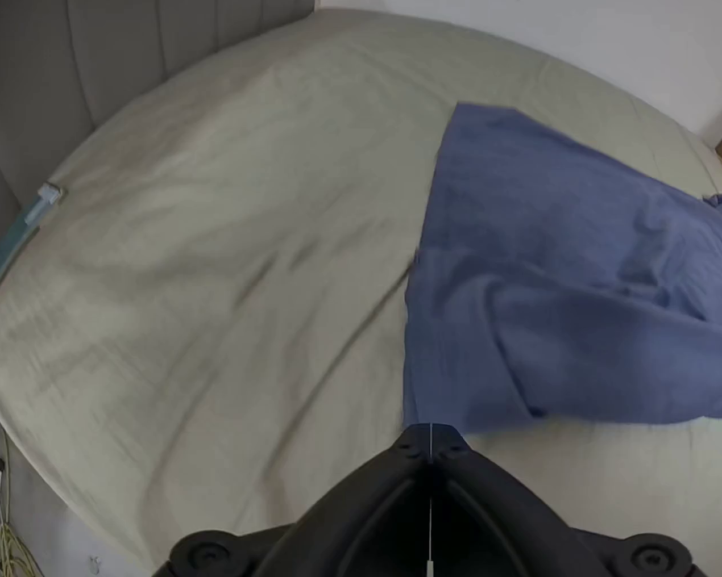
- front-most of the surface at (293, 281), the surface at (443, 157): The surface at (293, 281).
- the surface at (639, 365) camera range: 173mm.
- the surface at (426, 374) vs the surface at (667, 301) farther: The surface at (667, 301).
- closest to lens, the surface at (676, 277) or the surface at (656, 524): The surface at (656, 524).
